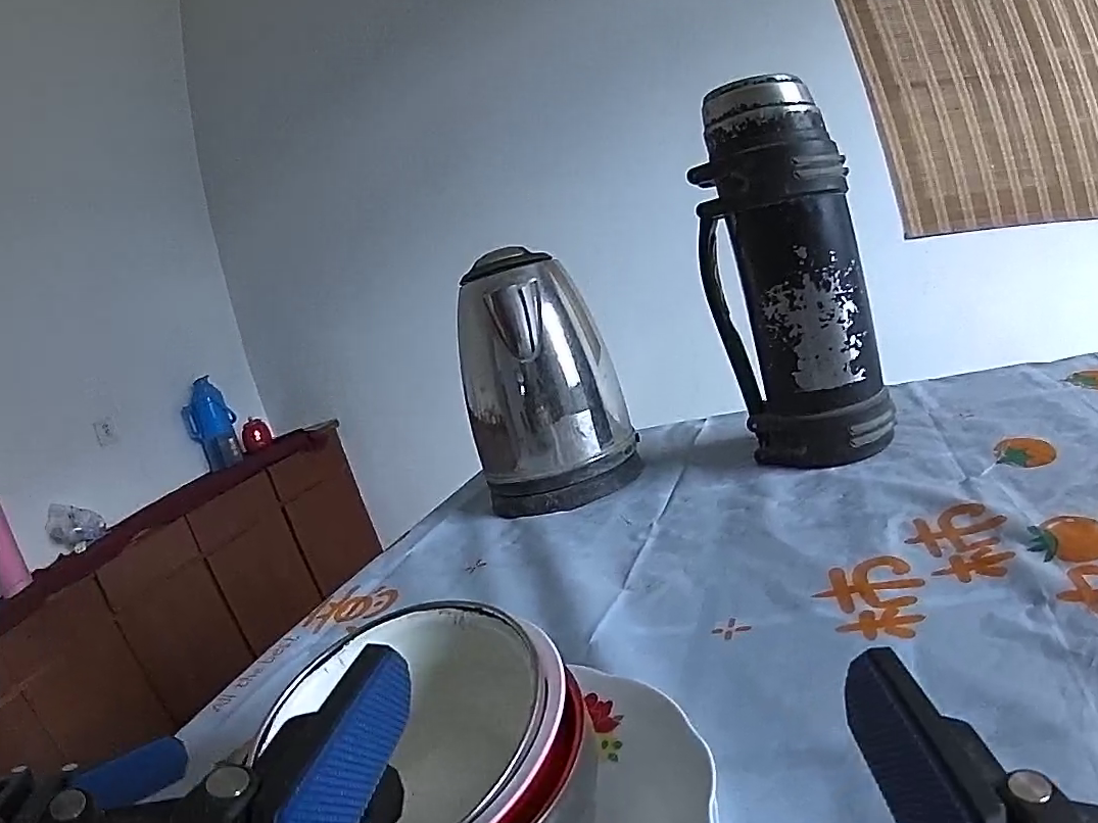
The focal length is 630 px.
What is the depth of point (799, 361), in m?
0.498
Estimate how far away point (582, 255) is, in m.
1.838
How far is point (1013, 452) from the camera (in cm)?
43.6
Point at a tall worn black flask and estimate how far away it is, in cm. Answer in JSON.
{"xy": [773, 167], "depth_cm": 44.1}
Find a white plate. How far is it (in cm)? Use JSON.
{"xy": [655, 780], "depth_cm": 19.8}
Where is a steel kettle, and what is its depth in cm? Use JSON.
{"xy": [553, 430], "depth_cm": 58.7}
